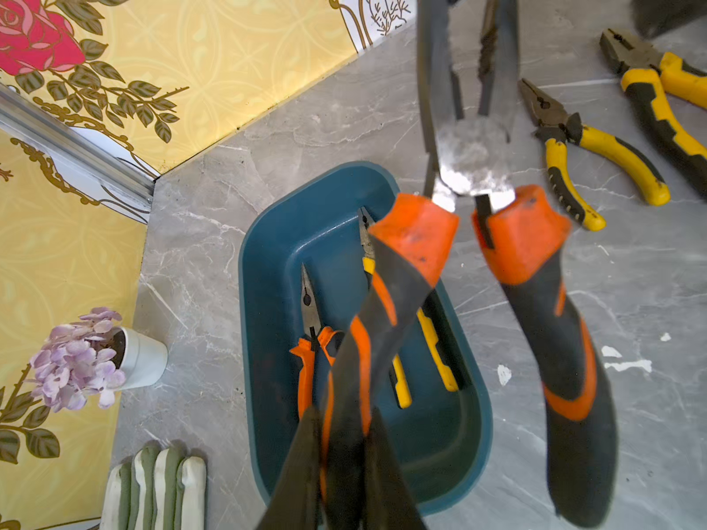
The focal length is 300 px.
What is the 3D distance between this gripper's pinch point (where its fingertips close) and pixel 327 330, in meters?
0.18

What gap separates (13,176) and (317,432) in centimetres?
58.8

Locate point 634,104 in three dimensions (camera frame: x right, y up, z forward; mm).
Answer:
(229, 123, 253)

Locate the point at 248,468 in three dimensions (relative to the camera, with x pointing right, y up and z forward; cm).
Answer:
(-10.0, -17.9, 27.9)

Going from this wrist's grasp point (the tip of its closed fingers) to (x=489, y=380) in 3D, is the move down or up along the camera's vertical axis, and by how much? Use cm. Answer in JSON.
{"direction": "down", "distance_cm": 3.3}

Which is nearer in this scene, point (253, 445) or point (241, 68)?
point (253, 445)

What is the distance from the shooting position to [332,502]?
2.97 inches

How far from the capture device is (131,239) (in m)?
0.53

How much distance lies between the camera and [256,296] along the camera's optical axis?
0.913 ft

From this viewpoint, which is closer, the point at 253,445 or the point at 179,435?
the point at 253,445

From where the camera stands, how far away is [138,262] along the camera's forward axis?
52.6 centimetres

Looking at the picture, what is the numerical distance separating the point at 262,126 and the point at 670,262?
18.95 inches

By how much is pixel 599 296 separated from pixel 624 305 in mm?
14

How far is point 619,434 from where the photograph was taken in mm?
196

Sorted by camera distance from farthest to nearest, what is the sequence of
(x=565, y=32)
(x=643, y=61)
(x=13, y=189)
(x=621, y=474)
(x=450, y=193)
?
(x=13, y=189), (x=565, y=32), (x=643, y=61), (x=621, y=474), (x=450, y=193)

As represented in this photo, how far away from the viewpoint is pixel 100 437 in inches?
15.62

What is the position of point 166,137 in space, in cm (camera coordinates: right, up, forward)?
(-33.5, 21.3, 50.1)

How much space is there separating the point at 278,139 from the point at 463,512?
0.44 m

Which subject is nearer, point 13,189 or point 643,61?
point 643,61

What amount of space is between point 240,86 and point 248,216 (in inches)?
8.59

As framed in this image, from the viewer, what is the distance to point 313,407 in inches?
3.71

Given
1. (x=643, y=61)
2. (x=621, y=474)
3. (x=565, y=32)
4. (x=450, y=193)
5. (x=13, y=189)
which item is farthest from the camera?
(x=13, y=189)

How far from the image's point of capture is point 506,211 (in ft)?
0.23

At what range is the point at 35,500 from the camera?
326 millimetres

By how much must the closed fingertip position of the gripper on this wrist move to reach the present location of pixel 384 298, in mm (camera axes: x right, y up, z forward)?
(13, 40, -26)

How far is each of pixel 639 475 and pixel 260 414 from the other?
24.2 centimetres

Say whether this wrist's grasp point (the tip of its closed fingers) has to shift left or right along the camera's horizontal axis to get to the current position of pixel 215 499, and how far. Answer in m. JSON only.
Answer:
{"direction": "left", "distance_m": 0.127}
